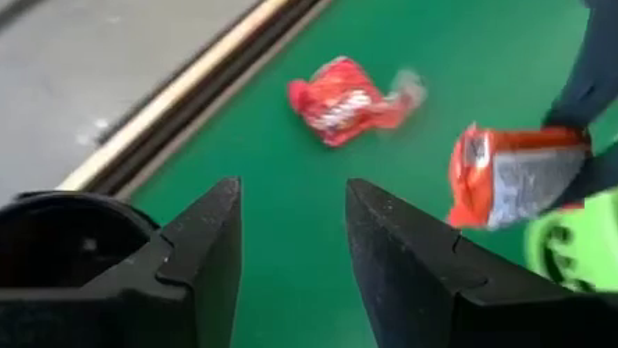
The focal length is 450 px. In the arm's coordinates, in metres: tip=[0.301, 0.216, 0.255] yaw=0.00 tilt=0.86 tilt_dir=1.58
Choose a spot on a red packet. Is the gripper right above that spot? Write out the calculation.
Red packet: at (338, 102)
Where the gripper would land: (275, 313)
Error right in the picture ≈ 0.059 m
Error up in the picture ≈ 0.169 m
Picture right, in the arm's axes = (cos(yaw), sin(yaw)) = (cos(0.00), sin(0.00)) = (1.000, 0.000)
Picture up, in the arm's axes = (-sin(yaw), cos(yaw)) = (0.000, 1.000)
Move = error right · picture right + error up · picture up = 0.059 · (1.000, 0.000) + 0.169 · (0.000, 1.000) = (0.059, 0.169) m
New position = tip + move = (0.301, 0.216) + (0.059, 0.169) = (0.360, 0.385) m
Length of the move = √(0.059² + 0.169²) = 0.179 m
Lined up (within 0.02 m)? 0.179 ≥ 0.02, so no
